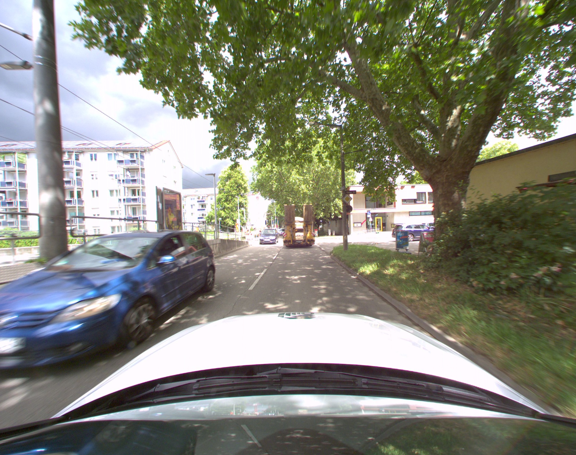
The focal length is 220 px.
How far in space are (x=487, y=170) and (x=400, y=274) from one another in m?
8.87

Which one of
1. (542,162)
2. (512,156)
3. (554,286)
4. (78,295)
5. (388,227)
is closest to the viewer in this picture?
(78,295)

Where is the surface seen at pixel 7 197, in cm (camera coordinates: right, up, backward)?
(-4163, 439, -3392)

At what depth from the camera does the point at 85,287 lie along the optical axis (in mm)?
3204

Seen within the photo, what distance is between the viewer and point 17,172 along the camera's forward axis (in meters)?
32.5

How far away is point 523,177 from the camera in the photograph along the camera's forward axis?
8.83 metres

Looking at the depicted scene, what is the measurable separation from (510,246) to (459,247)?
1.59m

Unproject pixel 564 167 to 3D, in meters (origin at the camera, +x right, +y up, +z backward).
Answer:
(9.70, 2.10, -7.58)

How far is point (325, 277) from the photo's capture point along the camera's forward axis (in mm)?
6912

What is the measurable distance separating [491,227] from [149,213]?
39.6 metres

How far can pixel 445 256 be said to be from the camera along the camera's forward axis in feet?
17.9

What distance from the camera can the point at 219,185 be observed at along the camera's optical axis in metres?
58.8

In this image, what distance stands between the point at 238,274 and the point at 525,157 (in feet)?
40.0

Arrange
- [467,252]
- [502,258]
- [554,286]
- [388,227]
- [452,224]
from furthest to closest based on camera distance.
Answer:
1. [388,227]
2. [452,224]
3. [467,252]
4. [502,258]
5. [554,286]

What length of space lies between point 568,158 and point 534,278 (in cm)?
779

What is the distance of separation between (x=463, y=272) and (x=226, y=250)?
517 inches

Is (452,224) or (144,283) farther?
(452,224)

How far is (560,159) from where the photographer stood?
767 cm

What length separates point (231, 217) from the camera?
56978mm

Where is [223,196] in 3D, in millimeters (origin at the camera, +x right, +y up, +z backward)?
(-16822, 7927, -57884)

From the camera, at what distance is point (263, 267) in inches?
353

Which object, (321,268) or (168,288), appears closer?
(168,288)

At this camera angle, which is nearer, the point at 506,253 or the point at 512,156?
the point at 506,253
